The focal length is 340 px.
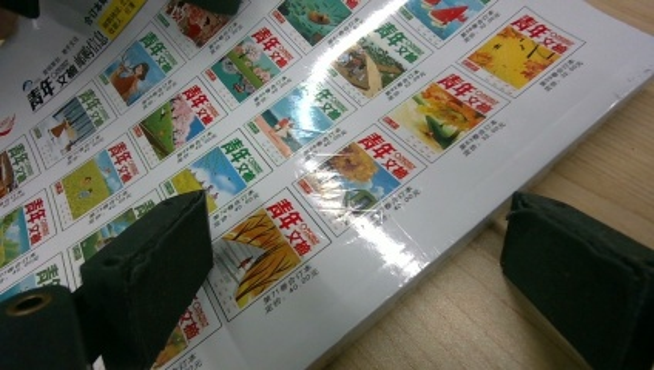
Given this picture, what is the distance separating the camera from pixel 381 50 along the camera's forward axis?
129mm

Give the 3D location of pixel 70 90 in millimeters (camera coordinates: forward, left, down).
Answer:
(160, 123, -46)

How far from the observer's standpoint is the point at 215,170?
0.123 m

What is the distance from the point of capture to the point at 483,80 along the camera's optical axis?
0.115 meters

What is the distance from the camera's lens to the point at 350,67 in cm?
12.9

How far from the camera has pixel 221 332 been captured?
9.7cm

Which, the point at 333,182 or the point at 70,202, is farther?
the point at 70,202

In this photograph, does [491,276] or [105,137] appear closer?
[491,276]

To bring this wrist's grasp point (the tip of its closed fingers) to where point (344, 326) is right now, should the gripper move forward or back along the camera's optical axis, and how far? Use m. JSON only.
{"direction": "back", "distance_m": 0.020}

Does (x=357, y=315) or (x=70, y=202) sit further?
(x=70, y=202)

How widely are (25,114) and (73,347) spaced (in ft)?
0.555

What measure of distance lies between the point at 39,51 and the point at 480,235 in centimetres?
22.7

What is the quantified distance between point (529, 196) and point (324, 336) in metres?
0.064

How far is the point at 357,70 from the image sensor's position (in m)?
0.128

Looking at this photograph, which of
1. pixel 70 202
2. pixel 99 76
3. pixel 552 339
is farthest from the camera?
pixel 99 76

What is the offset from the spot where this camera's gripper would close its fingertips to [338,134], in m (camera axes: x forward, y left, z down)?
(0.006, 0.004, -0.024)

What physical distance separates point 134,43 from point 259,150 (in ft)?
0.316

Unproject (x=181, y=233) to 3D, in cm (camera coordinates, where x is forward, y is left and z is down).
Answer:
(7.4, 3.2, 1.1)

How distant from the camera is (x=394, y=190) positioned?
4.15 inches

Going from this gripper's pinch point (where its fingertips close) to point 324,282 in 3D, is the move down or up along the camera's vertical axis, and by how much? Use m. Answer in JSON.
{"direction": "down", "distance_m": 0.022}

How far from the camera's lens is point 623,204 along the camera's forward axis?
0.331ft

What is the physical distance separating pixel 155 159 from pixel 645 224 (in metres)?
0.165

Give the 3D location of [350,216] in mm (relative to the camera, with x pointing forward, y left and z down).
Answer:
(105, -8, 10)

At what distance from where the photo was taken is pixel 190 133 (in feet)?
0.438

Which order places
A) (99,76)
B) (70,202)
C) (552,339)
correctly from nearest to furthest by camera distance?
(552,339), (70,202), (99,76)

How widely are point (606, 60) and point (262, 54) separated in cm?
12.3

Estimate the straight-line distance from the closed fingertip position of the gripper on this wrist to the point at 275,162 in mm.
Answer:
31
